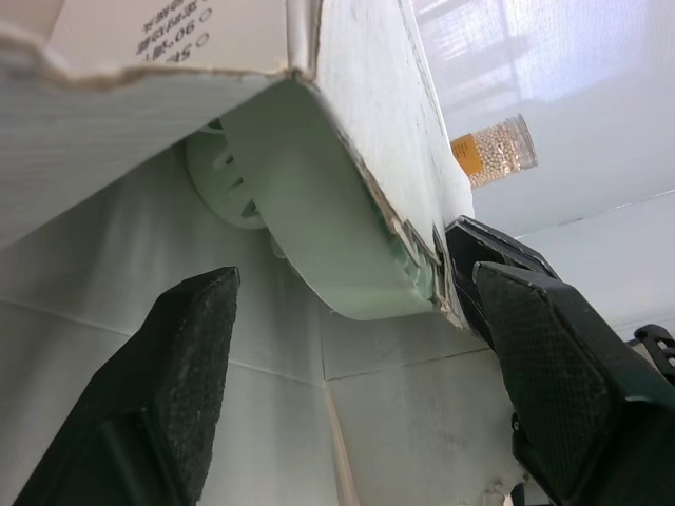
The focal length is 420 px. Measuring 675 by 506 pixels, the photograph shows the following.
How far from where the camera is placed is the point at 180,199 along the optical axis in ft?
0.479

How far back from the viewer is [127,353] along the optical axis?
64 millimetres

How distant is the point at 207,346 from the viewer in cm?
7.6

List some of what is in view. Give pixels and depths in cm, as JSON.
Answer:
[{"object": "pale green plastic fan", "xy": [348, 253], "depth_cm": 8.4}]

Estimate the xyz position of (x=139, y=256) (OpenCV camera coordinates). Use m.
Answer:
(-0.060, 0.001, 0.124)

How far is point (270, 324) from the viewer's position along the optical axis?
175mm

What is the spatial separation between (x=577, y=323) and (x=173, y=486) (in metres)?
0.067

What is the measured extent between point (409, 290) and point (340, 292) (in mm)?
16

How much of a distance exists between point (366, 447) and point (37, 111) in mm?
172

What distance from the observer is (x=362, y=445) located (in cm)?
18.0

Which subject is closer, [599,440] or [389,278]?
[599,440]

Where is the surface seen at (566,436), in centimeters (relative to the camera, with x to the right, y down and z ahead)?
(3.6, 2.9, 6.6)

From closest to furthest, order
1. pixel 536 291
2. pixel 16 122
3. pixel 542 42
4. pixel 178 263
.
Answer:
1. pixel 16 122
2. pixel 536 291
3. pixel 178 263
4. pixel 542 42

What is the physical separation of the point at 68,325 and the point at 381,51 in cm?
9.5

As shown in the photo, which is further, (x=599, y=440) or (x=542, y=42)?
(x=542, y=42)

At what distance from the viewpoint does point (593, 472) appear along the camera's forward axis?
6.0cm

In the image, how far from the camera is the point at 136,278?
12.1 centimetres

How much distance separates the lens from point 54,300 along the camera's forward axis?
0.098m
